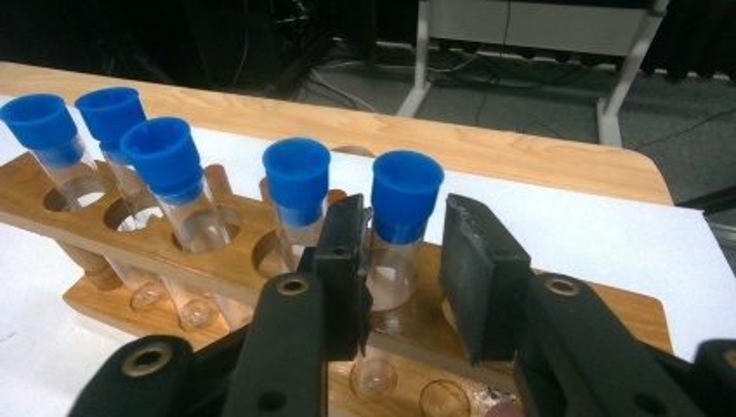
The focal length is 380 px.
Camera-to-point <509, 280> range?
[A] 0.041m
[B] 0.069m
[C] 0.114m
B
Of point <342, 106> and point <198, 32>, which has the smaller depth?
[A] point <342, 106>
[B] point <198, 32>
B
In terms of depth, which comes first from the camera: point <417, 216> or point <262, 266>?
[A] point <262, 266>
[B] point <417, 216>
B
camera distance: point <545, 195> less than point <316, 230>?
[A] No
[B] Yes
A
